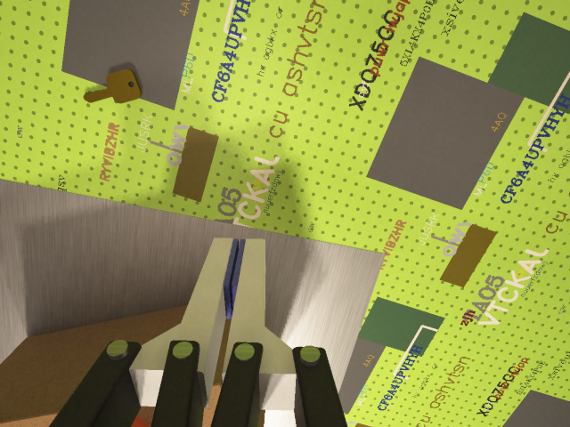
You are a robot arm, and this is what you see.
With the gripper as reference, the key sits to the left.
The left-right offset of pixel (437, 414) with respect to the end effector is 6 in to the right.
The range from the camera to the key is 10 in.
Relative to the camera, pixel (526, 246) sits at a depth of 12 in.
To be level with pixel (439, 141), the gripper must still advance 6 in.
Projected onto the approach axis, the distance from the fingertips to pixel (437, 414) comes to 4 in.
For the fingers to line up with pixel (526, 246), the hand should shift 8 in to the right.
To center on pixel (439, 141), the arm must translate right.
